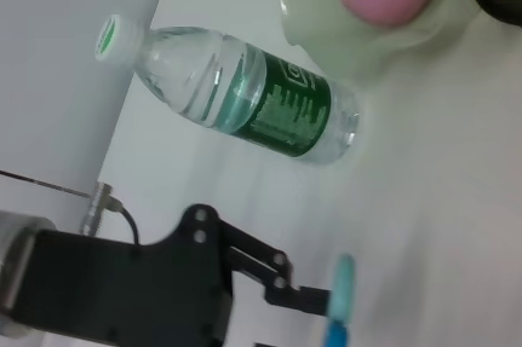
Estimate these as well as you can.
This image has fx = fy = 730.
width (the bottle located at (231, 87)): 6 centimetres
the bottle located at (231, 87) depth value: 44 centimetres
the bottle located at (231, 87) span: 18 centimetres
